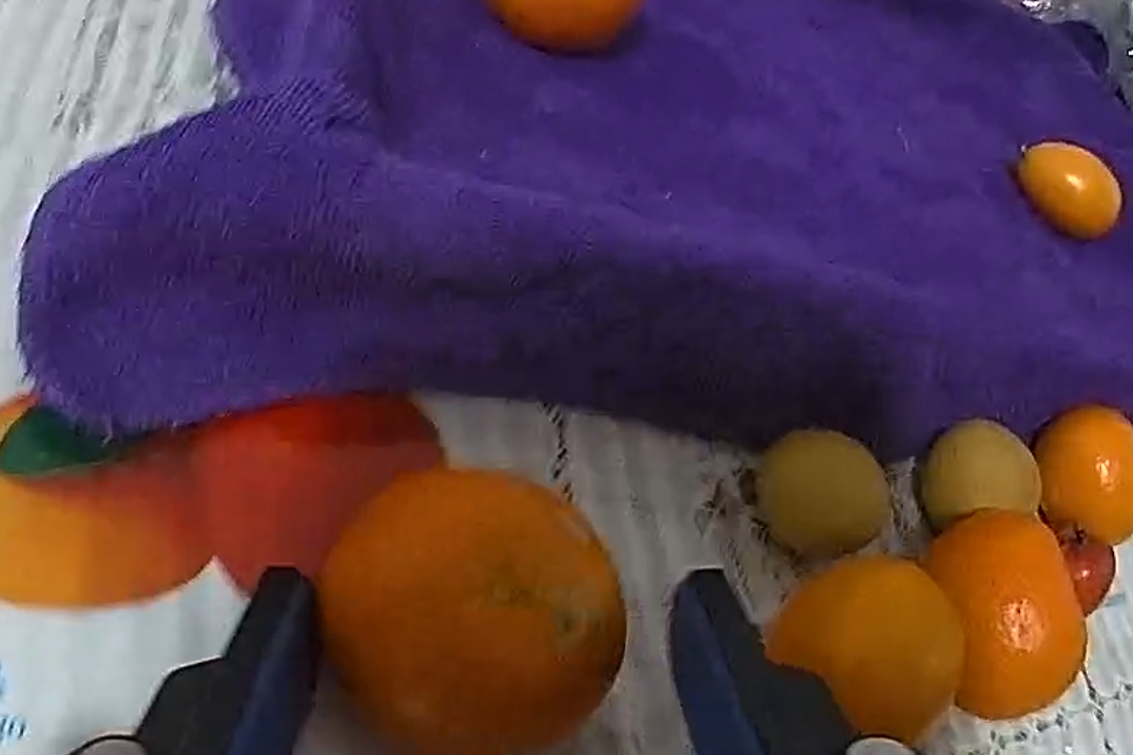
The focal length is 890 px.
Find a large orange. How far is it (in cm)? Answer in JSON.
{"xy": [475, 615], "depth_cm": 10.3}
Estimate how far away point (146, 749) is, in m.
0.075
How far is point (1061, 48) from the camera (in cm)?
32.6
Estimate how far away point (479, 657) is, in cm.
10.1
